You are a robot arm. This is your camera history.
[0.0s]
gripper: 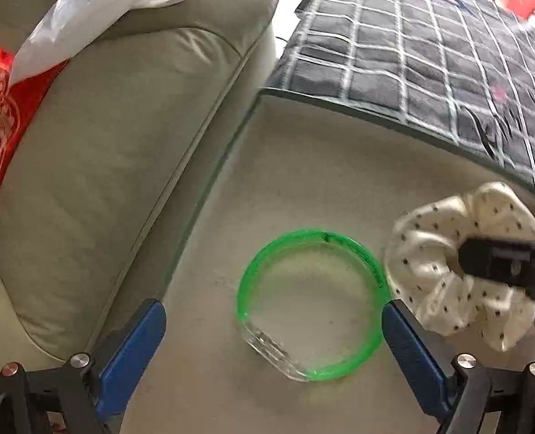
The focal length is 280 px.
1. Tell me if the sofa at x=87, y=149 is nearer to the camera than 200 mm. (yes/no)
No
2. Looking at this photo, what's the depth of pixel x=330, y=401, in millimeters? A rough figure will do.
About 122 mm
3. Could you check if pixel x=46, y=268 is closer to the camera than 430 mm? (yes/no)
Yes
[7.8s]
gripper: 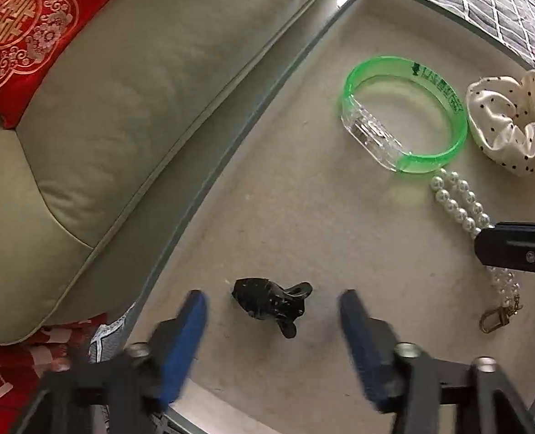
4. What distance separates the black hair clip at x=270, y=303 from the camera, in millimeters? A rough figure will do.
About 115 mm
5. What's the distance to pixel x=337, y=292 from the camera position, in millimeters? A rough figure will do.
About 129 mm
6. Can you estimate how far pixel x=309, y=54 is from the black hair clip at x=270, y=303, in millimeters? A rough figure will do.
About 128 mm
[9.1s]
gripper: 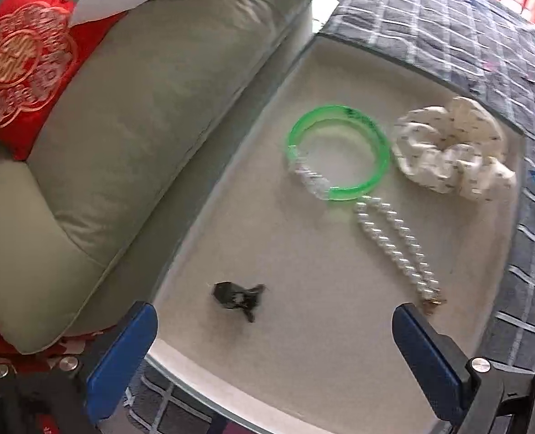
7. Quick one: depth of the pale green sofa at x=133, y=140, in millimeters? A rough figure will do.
About 372 mm
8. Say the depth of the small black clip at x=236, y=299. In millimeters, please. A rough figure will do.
About 177 mm
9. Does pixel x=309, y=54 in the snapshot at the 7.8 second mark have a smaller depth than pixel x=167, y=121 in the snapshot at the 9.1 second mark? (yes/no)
Yes
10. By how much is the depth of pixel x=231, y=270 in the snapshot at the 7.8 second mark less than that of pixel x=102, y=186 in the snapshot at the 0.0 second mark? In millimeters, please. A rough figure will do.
177 mm
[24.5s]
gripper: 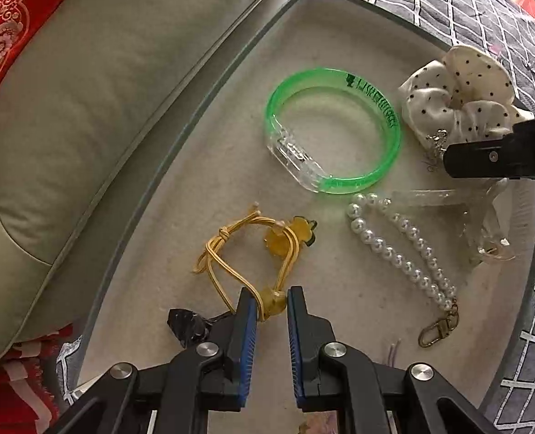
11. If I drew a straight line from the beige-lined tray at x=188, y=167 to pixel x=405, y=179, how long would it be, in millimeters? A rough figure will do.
About 120 mm
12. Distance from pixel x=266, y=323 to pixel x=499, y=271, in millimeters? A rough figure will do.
About 159 mm
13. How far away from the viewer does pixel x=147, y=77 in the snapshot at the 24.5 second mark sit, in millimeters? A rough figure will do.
About 314 mm
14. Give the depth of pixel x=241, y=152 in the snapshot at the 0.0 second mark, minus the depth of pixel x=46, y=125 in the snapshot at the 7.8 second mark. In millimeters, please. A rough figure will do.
-166 mm
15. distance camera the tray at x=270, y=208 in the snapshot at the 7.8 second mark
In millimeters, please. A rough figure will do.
About 142 mm
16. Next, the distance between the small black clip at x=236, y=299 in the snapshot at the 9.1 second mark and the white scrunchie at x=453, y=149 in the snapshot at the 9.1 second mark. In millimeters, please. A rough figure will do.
About 188 mm
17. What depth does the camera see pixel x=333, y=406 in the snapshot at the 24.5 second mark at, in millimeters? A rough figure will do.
About 66 mm
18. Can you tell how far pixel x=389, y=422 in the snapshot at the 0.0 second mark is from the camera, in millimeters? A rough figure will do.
About 112 mm
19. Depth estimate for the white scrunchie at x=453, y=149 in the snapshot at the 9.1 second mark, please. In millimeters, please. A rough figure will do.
About 170 mm
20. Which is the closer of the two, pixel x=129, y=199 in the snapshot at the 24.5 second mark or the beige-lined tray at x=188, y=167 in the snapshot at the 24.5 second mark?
The beige-lined tray at x=188, y=167 in the snapshot at the 24.5 second mark
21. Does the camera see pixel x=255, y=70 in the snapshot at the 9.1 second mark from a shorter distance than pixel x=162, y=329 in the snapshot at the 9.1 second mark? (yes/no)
No
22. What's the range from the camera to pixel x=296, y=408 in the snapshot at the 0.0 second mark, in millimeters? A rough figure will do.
About 124 mm
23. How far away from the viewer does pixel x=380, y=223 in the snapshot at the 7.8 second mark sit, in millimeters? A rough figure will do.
About 134 mm
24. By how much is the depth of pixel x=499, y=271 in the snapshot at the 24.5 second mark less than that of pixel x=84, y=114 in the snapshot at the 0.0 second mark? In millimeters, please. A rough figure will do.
201 mm
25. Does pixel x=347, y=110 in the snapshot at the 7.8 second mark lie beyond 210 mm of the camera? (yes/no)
No
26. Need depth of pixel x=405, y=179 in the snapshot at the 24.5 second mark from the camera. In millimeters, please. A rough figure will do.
About 148 mm
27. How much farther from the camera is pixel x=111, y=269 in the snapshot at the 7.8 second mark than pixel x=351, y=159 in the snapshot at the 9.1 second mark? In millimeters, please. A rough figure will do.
171 mm
